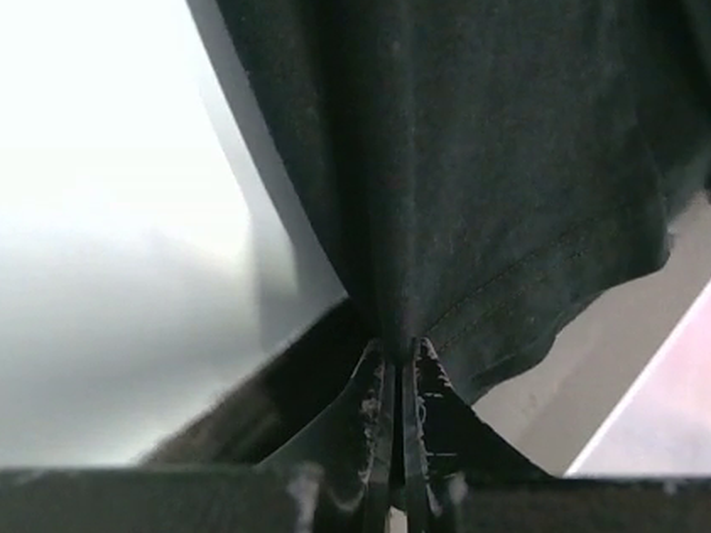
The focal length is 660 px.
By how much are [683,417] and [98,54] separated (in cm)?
39.0

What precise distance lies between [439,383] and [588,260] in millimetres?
110

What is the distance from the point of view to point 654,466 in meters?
0.371

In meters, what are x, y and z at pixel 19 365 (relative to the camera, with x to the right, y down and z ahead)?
(-0.051, 0.015, 0.104)

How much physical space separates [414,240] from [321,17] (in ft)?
0.170

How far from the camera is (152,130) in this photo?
0.354ft

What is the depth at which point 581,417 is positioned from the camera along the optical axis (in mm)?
266

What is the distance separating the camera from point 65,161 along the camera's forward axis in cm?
10.0

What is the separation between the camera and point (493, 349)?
0.186 m

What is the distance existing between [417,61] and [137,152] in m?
0.061

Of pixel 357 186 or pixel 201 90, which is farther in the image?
pixel 357 186

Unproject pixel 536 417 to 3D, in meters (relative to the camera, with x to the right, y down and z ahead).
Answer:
(0.066, 0.055, 0.236)

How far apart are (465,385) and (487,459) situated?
0.107 meters

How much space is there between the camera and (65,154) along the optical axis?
0.326ft

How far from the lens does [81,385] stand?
11.2cm

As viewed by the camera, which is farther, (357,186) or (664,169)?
(664,169)

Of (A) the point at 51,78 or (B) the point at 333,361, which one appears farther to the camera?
(B) the point at 333,361

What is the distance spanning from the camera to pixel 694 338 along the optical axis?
1.141ft

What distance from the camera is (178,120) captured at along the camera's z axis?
0.362 feet

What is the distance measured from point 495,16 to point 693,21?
86 millimetres

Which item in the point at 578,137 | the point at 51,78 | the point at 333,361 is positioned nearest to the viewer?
the point at 51,78

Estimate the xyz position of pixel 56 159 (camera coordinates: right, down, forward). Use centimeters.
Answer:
(-4.3, -1.6, 9.9)

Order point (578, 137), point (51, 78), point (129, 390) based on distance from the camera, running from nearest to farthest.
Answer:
point (51, 78), point (129, 390), point (578, 137)
